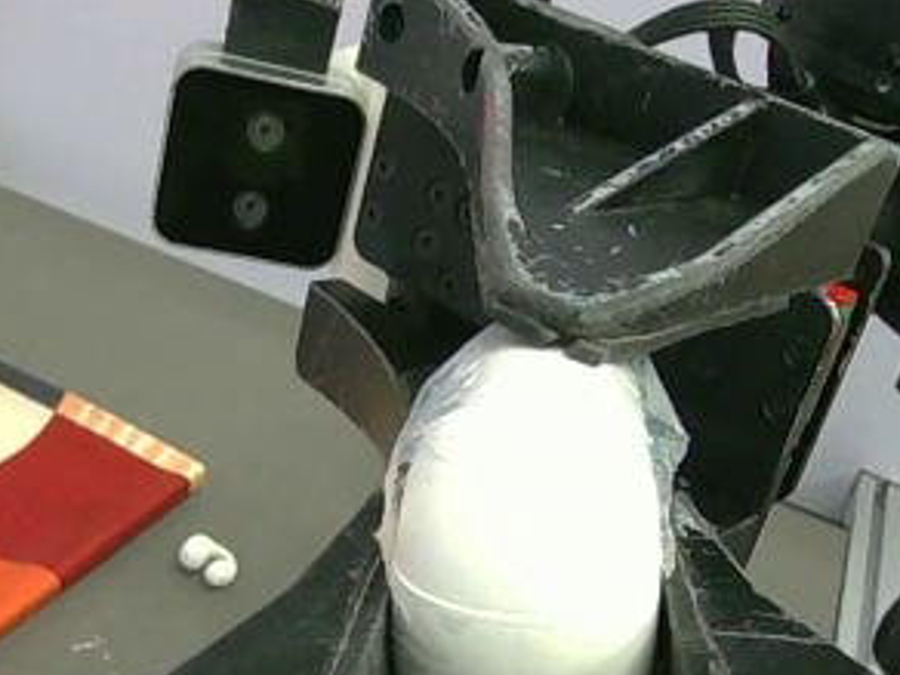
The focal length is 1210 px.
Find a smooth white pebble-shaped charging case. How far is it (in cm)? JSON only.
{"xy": [525, 547], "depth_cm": 10.7}
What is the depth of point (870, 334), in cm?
76.2
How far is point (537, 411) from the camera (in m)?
0.12
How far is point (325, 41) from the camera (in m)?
0.26
